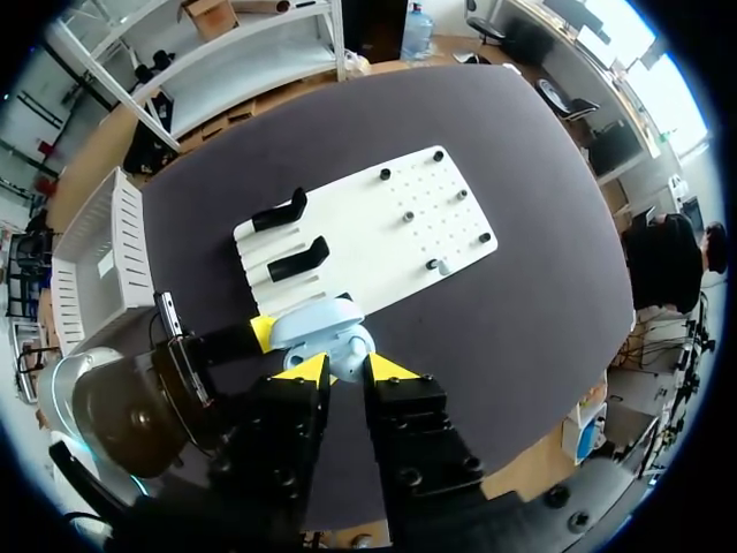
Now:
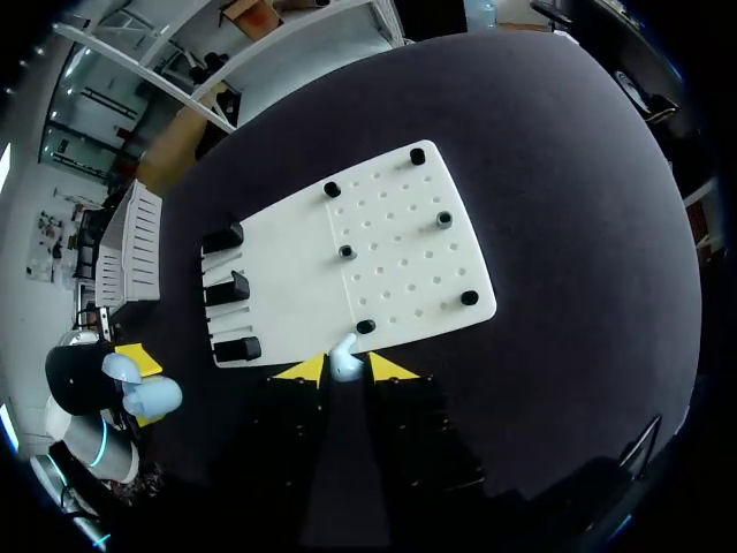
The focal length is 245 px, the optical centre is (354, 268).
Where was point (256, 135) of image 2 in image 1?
[279, 126]
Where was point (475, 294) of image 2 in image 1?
[488, 234]
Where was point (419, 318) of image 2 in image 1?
[460, 254]
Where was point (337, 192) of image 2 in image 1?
[388, 177]
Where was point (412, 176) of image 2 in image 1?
[436, 168]
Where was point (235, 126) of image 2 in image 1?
[169, 132]
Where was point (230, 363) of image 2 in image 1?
hidden
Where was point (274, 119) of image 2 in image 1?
[298, 114]
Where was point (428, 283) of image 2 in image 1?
[460, 232]
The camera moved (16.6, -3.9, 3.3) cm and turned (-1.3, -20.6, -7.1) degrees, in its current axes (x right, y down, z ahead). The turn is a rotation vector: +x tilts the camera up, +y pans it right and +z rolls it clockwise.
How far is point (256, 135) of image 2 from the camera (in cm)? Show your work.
In image 1: (279, 126)
Lens distortion: too large to triangulate
Estimated depth ≈ 28.2 cm
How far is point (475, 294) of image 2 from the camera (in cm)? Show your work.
In image 1: (488, 234)
Lens distortion: too large to triangulate
Estimated depth ≈ 15.5 cm
